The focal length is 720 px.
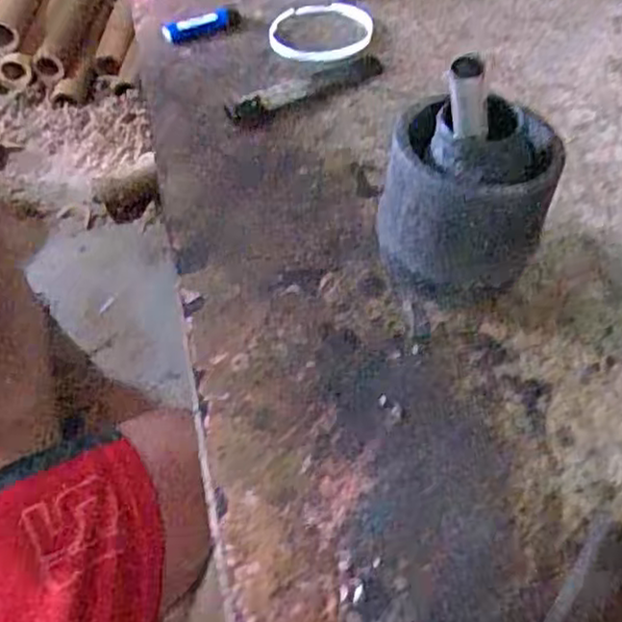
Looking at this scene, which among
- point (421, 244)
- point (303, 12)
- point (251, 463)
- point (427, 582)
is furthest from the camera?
point (303, 12)

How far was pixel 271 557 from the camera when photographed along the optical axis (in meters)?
0.385

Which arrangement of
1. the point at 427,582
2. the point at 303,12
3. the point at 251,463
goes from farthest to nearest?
the point at 303,12, the point at 251,463, the point at 427,582

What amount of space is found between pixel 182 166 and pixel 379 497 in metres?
0.326

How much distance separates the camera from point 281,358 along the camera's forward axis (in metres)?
0.462

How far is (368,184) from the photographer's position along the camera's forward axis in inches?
22.15

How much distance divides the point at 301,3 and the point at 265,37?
0.230 feet

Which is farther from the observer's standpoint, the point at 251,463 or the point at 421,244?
the point at 421,244

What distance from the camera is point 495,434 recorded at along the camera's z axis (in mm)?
431

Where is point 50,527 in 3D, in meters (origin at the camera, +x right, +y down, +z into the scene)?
(-0.172, 0.142, 0.483)

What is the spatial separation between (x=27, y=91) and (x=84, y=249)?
44.1 cm

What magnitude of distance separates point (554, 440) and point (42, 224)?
113.4 centimetres

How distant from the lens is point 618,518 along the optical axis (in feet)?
1.301

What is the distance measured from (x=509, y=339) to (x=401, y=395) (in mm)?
83

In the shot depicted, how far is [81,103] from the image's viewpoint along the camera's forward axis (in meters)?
1.442

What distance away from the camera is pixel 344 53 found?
672 mm

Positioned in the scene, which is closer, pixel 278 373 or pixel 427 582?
pixel 427 582

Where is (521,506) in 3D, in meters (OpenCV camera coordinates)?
(0.114, 0.105, 0.403)

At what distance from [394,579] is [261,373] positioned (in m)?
0.143

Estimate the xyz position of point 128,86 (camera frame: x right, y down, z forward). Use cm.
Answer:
(-37.2, -45.7, 141.6)

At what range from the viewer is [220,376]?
1.483 feet

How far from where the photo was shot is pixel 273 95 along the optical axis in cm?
62.3
